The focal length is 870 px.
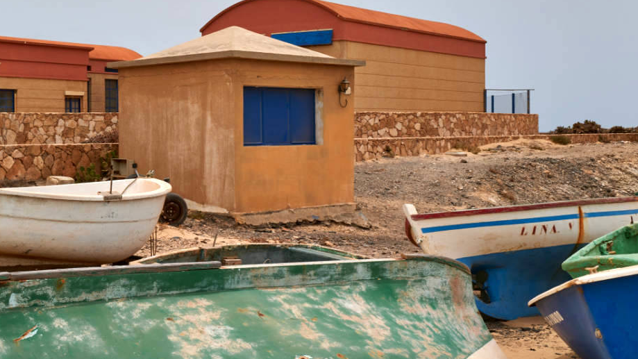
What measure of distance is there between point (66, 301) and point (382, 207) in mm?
11604

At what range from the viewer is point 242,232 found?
12.0 metres

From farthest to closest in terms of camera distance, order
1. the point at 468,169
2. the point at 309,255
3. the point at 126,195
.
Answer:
the point at 468,169
the point at 126,195
the point at 309,255

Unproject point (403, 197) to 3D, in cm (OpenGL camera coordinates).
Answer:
(158, -36, -1696)

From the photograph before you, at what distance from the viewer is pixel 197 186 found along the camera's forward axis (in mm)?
12616

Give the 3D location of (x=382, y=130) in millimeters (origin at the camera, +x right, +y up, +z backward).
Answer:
(1606, 1271, -23210)

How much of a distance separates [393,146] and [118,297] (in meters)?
18.4

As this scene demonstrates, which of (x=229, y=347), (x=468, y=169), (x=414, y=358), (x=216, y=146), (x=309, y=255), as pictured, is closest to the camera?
(x=229, y=347)

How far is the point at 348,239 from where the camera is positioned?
1249 centimetres

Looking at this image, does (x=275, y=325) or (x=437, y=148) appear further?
(x=437, y=148)

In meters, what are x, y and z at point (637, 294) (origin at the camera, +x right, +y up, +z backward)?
(1.93, -0.71, -5.57)

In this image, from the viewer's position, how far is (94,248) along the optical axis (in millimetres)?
8010

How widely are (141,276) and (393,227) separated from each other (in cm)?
996

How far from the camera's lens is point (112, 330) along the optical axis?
4040 mm

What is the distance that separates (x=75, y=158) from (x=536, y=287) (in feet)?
25.8

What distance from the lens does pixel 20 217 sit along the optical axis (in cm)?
737

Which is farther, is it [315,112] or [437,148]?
[437,148]

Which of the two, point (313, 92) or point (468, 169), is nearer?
point (313, 92)

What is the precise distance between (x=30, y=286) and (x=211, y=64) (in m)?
8.63

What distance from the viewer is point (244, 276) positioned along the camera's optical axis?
4802mm

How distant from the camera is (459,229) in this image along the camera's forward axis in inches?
350

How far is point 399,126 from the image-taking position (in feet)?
78.5

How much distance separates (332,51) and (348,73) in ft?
29.5
